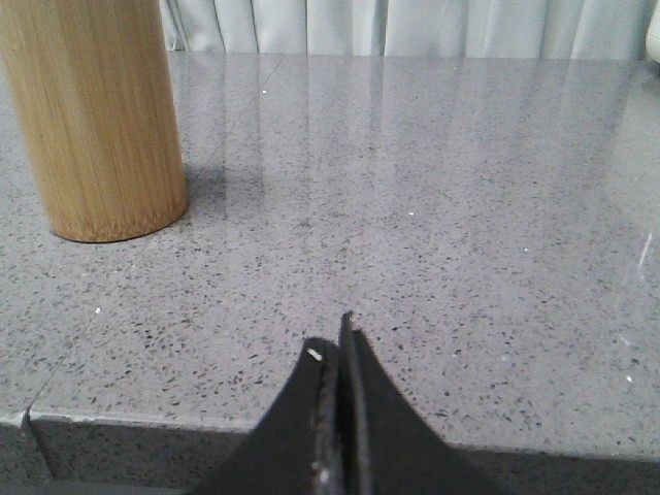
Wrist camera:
**What lateral offset separates the tan bamboo cylinder from the gripper's fingertips (millimeters)?**
115 millimeters left

**Along the approach vector, what's the offset from the TCP to the tan bamboo cylinder (millimeters)?**
150 millimeters

